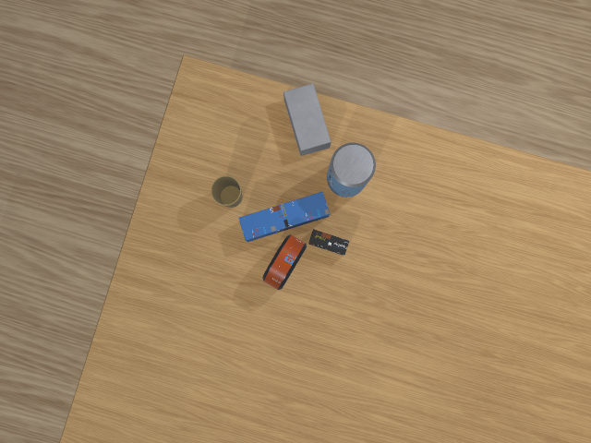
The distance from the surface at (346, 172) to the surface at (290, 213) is 0.124 meters.
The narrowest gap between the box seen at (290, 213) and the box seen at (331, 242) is 0.013 meters.
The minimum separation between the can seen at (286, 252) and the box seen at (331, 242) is 0.005 meters.
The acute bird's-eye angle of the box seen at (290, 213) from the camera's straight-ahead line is 76°.
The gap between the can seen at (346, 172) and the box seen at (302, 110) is 0.024 meters.
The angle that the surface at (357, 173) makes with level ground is 0°.
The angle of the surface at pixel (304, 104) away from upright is 90°.
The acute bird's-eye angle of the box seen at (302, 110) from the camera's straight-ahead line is 13°.
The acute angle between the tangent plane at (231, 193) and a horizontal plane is 0°.
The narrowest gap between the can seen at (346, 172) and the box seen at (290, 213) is 0.017 meters.
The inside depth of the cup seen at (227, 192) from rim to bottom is 0.067 meters.
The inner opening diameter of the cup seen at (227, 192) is 0.043 meters.
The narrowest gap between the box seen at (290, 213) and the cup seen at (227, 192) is 0.021 meters.
